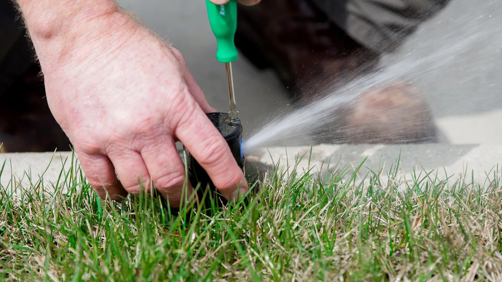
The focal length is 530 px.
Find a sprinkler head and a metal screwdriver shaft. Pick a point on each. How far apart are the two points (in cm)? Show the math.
Sprinkler head: at (235, 148), depth ≈ 40.9 cm
Metal screwdriver shaft: at (231, 93), depth ≈ 42.6 cm
Offset across the image ≈ 4.4 cm
Depth offset = 42.6 − 40.9 = 1.7 cm
Distance = √(offset across the image² + depth offset²) = √(4.4² + 1.7²) = 4.7 cm
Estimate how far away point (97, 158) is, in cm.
39.8
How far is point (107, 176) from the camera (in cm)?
40.7
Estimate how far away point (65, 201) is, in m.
0.431
